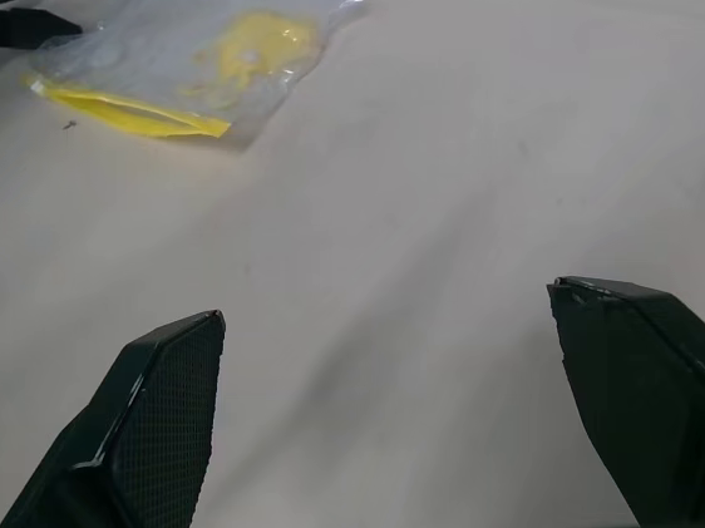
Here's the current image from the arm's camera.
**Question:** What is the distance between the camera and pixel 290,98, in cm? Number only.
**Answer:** 24.7

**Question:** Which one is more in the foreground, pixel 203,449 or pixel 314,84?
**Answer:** pixel 203,449

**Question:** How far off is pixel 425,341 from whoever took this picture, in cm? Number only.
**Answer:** 16.2

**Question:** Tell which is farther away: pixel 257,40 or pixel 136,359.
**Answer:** pixel 257,40

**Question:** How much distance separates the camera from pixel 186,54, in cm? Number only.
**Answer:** 27.9

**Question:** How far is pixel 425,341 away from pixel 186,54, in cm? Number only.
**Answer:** 22.0

